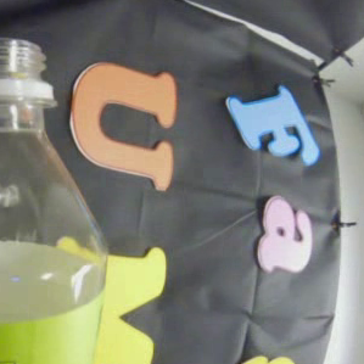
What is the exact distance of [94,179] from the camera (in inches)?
33.32

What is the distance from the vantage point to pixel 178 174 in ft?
3.22

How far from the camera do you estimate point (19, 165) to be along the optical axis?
0.09 m

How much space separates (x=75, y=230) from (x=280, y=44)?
4.940ft

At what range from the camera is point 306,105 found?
1.39 metres

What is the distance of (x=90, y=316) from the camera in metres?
0.09

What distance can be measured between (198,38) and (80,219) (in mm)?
1149

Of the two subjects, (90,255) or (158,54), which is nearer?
(90,255)

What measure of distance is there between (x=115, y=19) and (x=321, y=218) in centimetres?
94.1

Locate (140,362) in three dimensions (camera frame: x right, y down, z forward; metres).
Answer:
(-0.063, 0.469, 0.825)

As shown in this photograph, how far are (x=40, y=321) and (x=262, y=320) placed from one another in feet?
3.58

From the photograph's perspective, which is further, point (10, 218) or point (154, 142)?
point (154, 142)

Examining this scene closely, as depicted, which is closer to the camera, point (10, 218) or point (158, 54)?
point (10, 218)

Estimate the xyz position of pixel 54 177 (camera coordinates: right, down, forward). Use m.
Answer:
(-0.032, -0.001, 0.094)

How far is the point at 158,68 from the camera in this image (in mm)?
1019

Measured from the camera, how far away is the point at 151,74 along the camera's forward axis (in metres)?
1.00

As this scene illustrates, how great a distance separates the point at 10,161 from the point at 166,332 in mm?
885

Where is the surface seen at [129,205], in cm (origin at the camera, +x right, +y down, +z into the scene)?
(-12.0, 6.0, 88.8)

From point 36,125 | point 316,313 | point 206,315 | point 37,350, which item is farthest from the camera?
point 316,313

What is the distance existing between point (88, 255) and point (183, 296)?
0.88m

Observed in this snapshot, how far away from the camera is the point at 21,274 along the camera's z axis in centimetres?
7.8

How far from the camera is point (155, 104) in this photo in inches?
38.74

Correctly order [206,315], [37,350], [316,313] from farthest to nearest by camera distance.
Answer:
[316,313] > [206,315] > [37,350]
